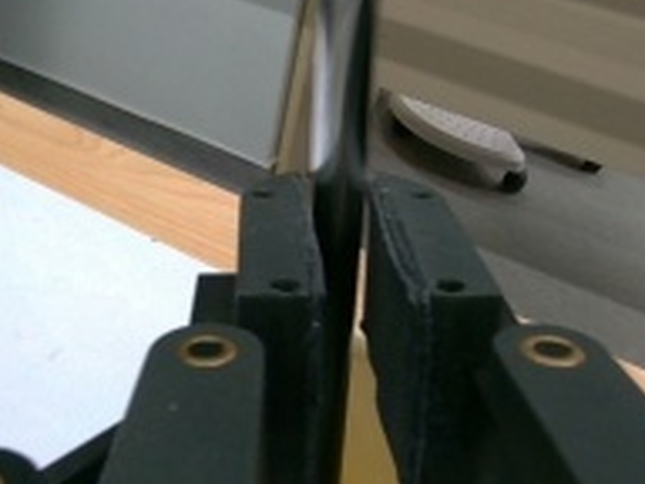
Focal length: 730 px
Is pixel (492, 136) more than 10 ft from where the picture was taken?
no

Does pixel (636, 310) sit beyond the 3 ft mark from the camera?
yes

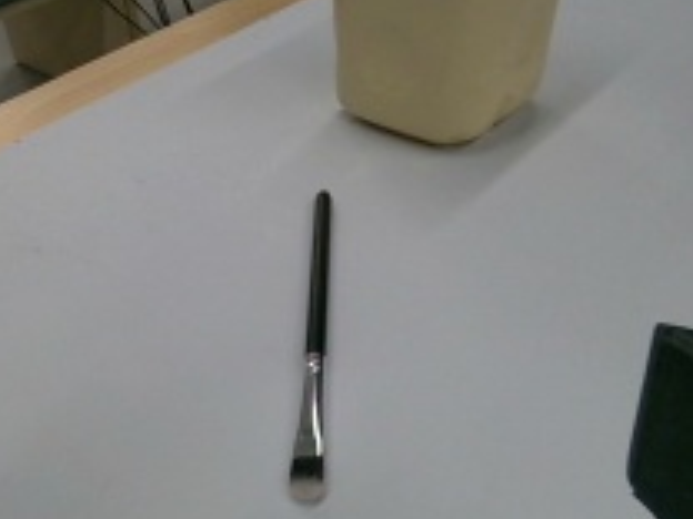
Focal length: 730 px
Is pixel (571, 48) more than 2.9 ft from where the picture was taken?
no

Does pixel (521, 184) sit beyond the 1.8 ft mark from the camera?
no

